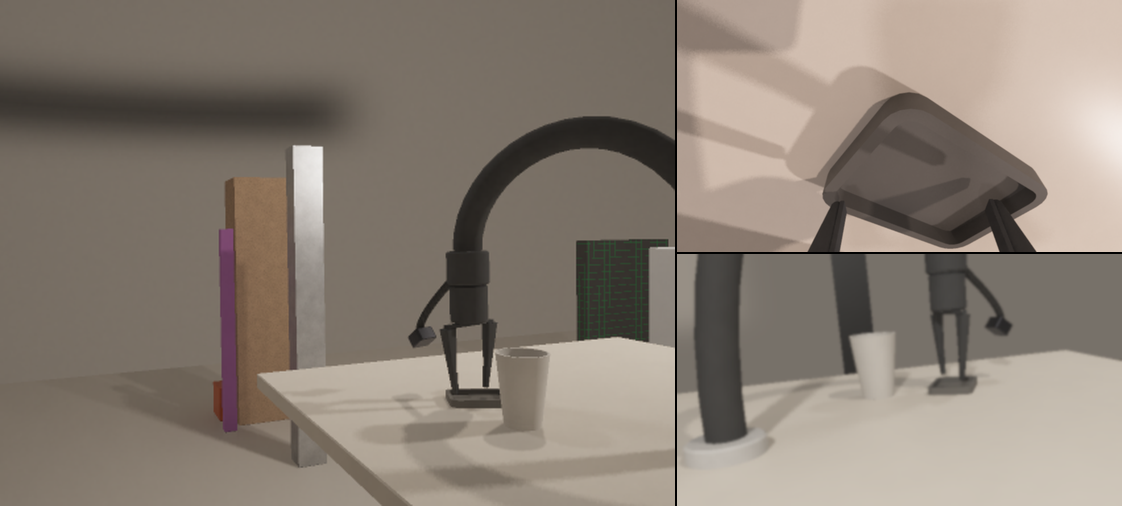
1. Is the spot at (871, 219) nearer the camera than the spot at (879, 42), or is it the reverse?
The spot at (879, 42) is the nearer one.
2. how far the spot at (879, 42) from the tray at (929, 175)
Somewhere around 7.0 centimeters.
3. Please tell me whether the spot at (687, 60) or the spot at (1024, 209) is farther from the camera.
the spot at (1024, 209)
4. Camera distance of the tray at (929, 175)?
Looks like 11.9 centimeters.
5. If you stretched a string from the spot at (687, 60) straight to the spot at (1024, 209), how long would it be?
Somewhere around 16.2 centimeters.
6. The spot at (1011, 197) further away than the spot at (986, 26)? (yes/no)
Yes
